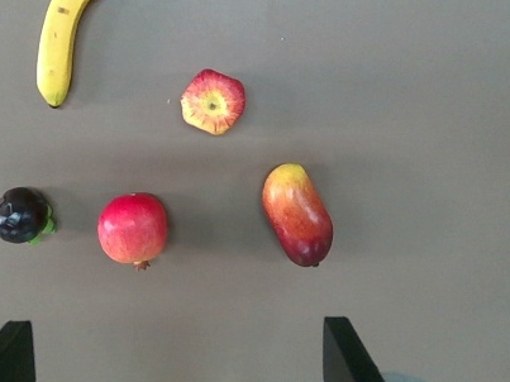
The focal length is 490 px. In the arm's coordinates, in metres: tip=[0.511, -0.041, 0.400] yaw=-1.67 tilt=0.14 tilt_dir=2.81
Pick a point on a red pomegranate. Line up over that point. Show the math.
Red pomegranate: at (134, 229)
Where the gripper would land: (213, 129)
Error right in the image ≈ -0.086 m
Error up in the image ≈ -0.107 m
Image right, in the arm's axes = (cos(yaw), sin(yaw)) = (cos(-1.67), sin(-1.67)) = (-0.099, -0.995)
Image up, in the arm's axes = (-sin(yaw), cos(yaw)) = (0.995, -0.099)
Move = error right · image right + error up · image up = -0.086 · (-0.099, -0.995) + (-0.107) · (0.995, -0.099) = (-0.098, 0.096) m
Target = tip + move = (0.511, -0.041) + (-0.098, 0.096) = (0.413, 0.055) m
Length of the move = √((-0.098)² + 0.096²) = 0.137 m
Lined up to begin with (within 0.02 m)? 0.137 ≥ 0.02, so no
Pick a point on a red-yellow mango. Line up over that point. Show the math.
Red-yellow mango: at (298, 213)
Where the gripper would land: (213, 129)
Error right in the image ≈ 0.089 m
Error up in the image ≈ -0.093 m
Image right, in the arm's axes = (cos(yaw), sin(yaw)) = (cos(-1.67), sin(-1.67)) = (-0.099, -0.995)
Image up, in the arm's axes = (-sin(yaw), cos(yaw)) = (0.995, -0.099)
Move = error right · image right + error up · image up = 0.089 · (-0.099, -0.995) + (-0.093) · (0.995, -0.099) = (-0.101, -0.079) m
Target = tip + move = (0.511, -0.041) + (-0.101, -0.079) = (0.410, -0.120) m
Length of the move = √((-0.101)² + (-0.079)²) = 0.128 m
Lined up to begin with (within 0.02 m)? 0.128 ≥ 0.02, so no
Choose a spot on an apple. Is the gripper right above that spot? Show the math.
Apple: at (215, 101)
Where the gripper would land: (213, 129)
Error right in the image ≈ 0.003 m
Error up in the image ≈ 0.028 m
Image right, in the arm's axes = (cos(yaw), sin(yaw)) = (cos(-1.67), sin(-1.67)) = (-0.099, -0.995)
Image up, in the arm's axes = (-sin(yaw), cos(yaw)) = (0.995, -0.099)
Move = error right · image right + error up · image up = 0.003 · (-0.099, -0.995) + 0.028 · (0.995, -0.099) = (0.028, -0.006) m
Target = tip + move = (0.511, -0.041) + (0.028, -0.006) = (0.539, -0.047) m
Length of the move = √(0.028² + (-0.006)²) = 0.029 m
Lined up (within 0.02 m)? 0.029 ≥ 0.02, so no
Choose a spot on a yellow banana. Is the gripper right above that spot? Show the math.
Yellow banana: at (72, 19)
Where the gripper would land: (213, 129)
Error right in the image ≈ -0.146 m
Error up in the image ≈ 0.112 m
Image right, in the arm's axes = (cos(yaw), sin(yaw)) = (cos(-1.67), sin(-1.67)) = (-0.099, -0.995)
Image up, in the arm's axes = (-sin(yaw), cos(yaw)) = (0.995, -0.099)
Move = error right · image right + error up · image up = -0.146 · (-0.099, -0.995) + 0.112 · (0.995, -0.099) = (0.126, 0.134) m
Target = tip + move = (0.511, -0.041) + (0.126, 0.134) = (0.637, 0.093) m
Length of the move = √(0.126² + 0.134²) = 0.184 m
Lined up (within 0.02 m)? 0.184 ≥ 0.02, so no
